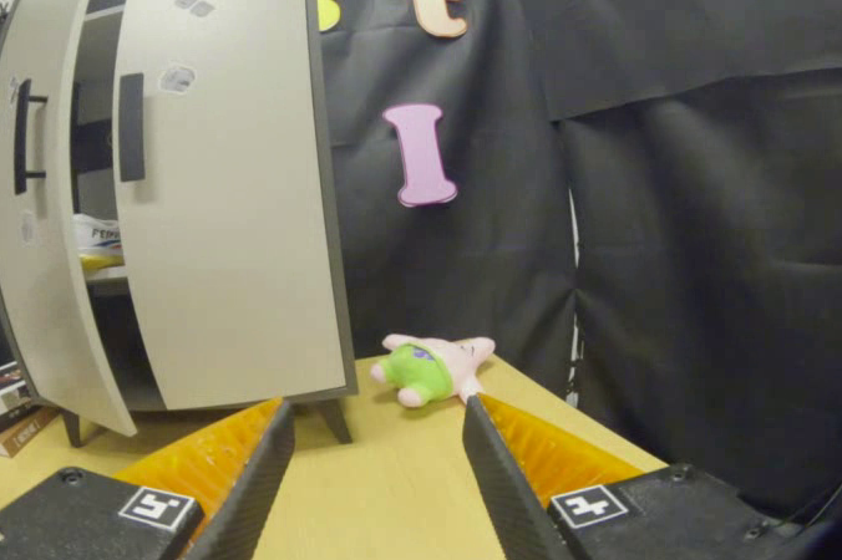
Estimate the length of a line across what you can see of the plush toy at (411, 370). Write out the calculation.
Physical span ≈ 20.3 cm
Opposite edges: (371, 369), (475, 373)
Apparent span = √((475 - 371)² + (373 - 369)²) = 104 px
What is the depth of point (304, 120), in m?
0.48
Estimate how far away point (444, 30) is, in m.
1.02
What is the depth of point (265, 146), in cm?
46.1
